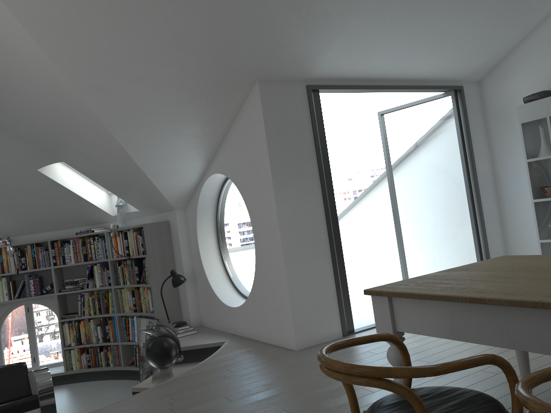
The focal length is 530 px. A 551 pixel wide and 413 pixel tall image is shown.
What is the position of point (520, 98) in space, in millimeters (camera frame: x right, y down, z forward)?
(2715, -1197, 5910)

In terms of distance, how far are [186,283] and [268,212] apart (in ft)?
7.27

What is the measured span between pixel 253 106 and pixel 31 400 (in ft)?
12.2

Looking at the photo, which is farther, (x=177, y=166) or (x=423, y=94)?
(x=423, y=94)

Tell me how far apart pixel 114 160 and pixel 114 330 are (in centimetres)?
289

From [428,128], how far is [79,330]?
109 ft

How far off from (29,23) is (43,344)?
97.4ft

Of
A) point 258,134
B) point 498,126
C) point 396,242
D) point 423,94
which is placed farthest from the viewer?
point 423,94

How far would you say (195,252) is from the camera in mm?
6609

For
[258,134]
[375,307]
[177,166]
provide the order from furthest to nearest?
[177,166] > [258,134] > [375,307]

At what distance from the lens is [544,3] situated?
17.4ft

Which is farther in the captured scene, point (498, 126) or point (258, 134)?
point (498, 126)

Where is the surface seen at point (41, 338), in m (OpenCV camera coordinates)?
(-12.86, 7.25, 29.48)

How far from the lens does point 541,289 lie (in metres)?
1.91

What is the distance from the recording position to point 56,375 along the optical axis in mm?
7527

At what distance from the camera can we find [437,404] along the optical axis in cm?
179

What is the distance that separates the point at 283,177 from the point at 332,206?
61 centimetres

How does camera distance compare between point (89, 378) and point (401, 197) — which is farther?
point (401, 197)

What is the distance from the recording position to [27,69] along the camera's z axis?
13.4 feet

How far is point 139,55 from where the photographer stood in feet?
13.3

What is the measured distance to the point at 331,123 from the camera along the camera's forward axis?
20.8 m

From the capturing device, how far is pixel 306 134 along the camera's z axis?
503 centimetres

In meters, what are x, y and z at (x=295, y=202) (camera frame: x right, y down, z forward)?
(0.18, -0.03, 4.90)
